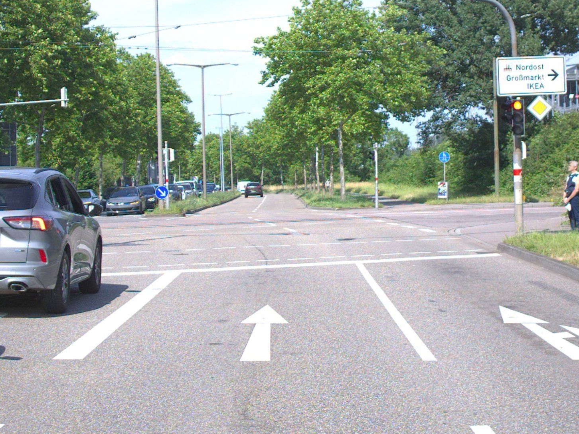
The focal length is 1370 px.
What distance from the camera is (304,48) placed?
7696cm

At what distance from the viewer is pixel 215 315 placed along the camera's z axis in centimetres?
1527

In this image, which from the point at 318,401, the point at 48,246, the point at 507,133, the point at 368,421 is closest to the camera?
the point at 368,421

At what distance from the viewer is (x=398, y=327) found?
1410 centimetres

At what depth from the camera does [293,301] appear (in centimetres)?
1708

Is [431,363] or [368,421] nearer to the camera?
[368,421]

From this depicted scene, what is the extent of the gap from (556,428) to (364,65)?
66361 millimetres

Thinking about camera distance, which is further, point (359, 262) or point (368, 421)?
point (359, 262)

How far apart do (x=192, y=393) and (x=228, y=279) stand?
10.6 meters

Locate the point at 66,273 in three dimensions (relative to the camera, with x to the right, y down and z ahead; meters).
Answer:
(-2.42, 0.61, 14.83)

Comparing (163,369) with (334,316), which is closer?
(163,369)

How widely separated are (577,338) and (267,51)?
214ft

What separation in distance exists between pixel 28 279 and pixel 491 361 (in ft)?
17.6

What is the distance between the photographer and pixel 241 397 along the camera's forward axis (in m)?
9.62

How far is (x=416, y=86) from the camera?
76.4 metres

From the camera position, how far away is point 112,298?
1729cm

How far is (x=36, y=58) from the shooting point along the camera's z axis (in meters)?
65.2

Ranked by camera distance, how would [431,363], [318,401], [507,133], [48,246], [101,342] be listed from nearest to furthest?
[318,401] < [431,363] < [101,342] < [48,246] < [507,133]

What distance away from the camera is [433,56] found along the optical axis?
77173 mm

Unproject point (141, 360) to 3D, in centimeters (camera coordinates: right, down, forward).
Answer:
(-125, 121, 1158)

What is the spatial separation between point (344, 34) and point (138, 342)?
63395 millimetres

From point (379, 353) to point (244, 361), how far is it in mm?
1287

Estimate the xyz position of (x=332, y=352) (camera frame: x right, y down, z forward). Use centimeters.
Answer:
(38, 120, 1214)
